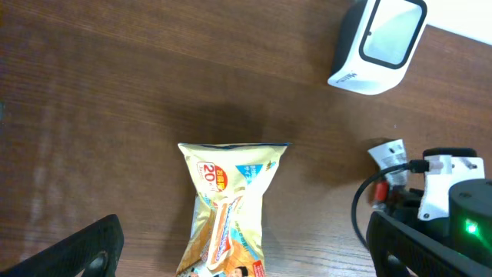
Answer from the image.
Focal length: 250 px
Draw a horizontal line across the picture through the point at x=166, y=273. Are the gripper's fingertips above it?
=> yes
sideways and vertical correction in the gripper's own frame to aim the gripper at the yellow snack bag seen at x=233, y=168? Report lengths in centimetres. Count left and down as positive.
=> [1.5, 8.4]
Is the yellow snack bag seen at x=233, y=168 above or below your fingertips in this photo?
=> above
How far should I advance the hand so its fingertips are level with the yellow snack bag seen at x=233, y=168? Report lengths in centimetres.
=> 17.0
